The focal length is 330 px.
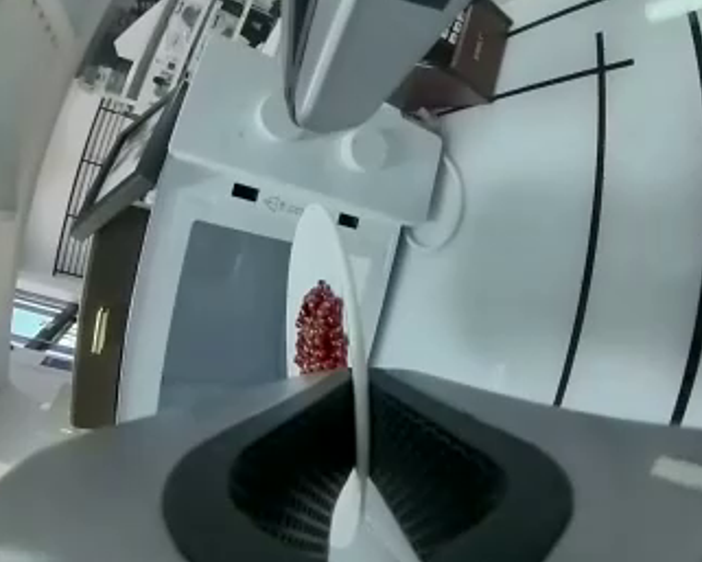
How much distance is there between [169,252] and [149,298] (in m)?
0.039

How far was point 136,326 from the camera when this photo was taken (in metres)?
0.242

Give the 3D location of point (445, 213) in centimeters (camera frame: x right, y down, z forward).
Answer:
(9.6, -6.8, 32.4)

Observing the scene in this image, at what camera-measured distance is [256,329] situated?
0.295m

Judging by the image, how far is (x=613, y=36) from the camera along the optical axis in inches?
6.73

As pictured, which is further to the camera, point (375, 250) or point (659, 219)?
point (375, 250)

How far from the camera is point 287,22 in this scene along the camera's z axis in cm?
8.8

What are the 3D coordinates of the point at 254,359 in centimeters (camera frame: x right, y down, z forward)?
(-8.7, 7.3, 29.9)

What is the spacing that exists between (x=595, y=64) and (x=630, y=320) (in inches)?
7.81

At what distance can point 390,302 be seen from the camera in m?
0.378

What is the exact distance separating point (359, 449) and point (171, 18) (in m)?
4.212

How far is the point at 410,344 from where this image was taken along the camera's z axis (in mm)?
346

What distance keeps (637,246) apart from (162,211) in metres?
0.339

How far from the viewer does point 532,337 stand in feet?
0.774

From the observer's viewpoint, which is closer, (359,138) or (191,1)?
(359,138)

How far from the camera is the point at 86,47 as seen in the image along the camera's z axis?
2570 mm

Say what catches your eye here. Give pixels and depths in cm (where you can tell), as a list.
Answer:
- plate [324,261]
- beans [318,331]: 15.1 cm

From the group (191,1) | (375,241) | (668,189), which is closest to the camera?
(668,189)
